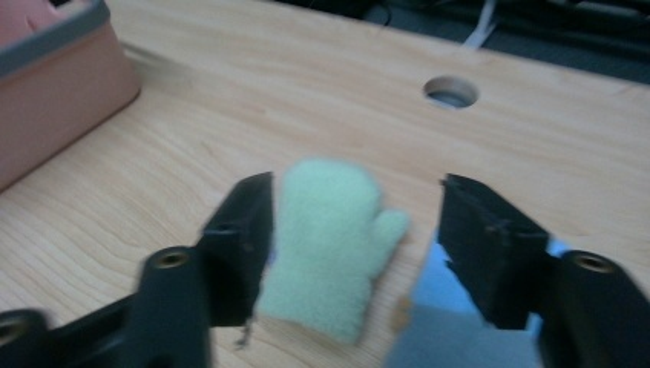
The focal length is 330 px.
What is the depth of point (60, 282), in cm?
21.3
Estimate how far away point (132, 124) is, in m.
0.306
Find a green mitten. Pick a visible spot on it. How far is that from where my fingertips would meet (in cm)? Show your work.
Where the fingertips would meet: at (350, 203), depth ≈ 11.2 cm
Green mitten: at (339, 233), depth ≈ 20.2 cm
Ahead = object depth - fingertip depth = 20.2 - 11.2 = 9.0 cm
Right of the fingertips ≈ 0.0 cm
Down from the fingertips ≈ 2.4 cm
Straight-line distance = √(ahead² + right² + down²) = √(9.0² + 0.0² + 2.4²) = 9.3 cm
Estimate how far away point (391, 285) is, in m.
0.201
